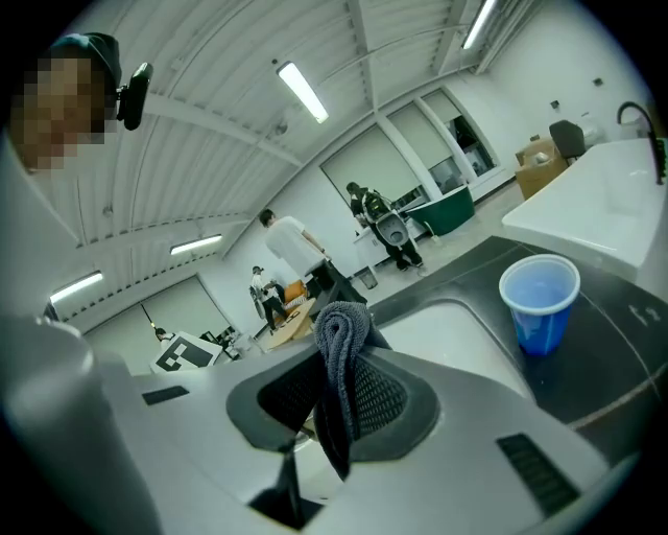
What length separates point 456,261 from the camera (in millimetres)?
335

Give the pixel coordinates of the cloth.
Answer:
[341,366]

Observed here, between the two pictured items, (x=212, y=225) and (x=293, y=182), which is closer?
(x=212, y=225)

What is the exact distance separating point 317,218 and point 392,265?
6.581 feet

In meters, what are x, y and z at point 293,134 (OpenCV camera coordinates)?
(-0.726, -2.331, 2.235)

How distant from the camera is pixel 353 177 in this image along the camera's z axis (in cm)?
317.9

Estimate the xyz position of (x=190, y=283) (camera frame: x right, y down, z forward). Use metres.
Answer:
(-3.963, 0.456, 3.405)

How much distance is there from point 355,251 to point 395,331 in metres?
3.384

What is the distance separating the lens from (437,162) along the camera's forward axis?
2645 mm

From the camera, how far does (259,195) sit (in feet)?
11.219

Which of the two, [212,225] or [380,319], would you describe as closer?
[380,319]

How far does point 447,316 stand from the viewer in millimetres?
246

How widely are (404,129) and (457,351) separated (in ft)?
13.460

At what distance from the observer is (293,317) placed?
2.060 metres

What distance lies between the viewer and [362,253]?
10.071ft

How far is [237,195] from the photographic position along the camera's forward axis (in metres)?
2.822

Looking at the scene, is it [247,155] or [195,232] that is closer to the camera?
[247,155]

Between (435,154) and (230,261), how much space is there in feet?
20.570
